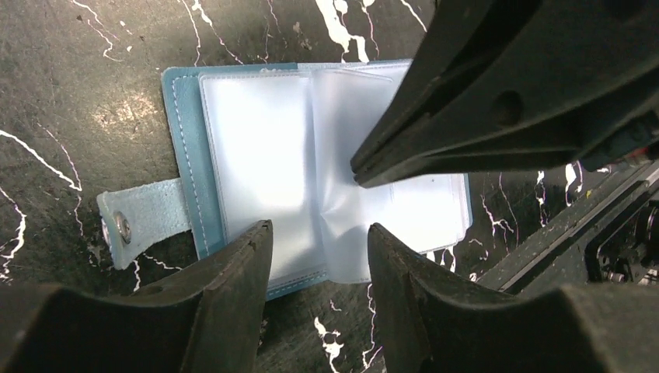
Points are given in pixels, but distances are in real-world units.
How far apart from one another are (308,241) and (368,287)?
49mm

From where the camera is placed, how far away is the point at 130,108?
12.8 centimetres

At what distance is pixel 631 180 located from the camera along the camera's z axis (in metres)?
0.33

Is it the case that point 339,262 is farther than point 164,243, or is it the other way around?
point 339,262

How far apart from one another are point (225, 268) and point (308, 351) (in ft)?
0.33

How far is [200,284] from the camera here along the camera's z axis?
7.9 cm

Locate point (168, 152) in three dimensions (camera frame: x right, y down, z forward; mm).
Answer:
(-63, -15, 135)

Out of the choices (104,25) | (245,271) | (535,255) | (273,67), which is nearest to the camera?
(245,271)

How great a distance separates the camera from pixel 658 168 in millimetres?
359

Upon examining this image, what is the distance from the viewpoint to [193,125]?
0.14 meters

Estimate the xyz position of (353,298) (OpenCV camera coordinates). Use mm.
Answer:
(16, 58, 179)

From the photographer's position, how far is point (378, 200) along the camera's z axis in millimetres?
161

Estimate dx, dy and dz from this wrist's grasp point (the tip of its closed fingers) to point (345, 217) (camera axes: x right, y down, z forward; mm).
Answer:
(13, -5, 9)

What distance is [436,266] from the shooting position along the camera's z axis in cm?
9.5

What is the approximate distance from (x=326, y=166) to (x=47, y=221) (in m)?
0.11

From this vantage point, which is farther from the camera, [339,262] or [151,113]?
[339,262]

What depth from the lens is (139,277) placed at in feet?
0.43

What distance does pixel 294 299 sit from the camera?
0.537 feet

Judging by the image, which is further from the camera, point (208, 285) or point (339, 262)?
point (339, 262)

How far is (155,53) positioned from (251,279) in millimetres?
96

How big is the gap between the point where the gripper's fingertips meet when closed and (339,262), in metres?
0.02

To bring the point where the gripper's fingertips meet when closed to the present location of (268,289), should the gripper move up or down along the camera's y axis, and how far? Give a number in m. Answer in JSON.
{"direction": "down", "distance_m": 0.028}

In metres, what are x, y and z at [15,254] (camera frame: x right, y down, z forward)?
(-0.106, 0.022, 0.114)

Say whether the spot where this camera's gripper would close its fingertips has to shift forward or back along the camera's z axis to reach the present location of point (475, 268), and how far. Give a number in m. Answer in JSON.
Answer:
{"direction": "forward", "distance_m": 0.075}

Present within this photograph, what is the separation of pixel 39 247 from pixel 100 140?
0.141ft

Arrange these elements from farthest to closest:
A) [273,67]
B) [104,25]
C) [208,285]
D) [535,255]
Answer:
1. [535,255]
2. [273,67]
3. [104,25]
4. [208,285]

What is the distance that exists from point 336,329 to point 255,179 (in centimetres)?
9.0
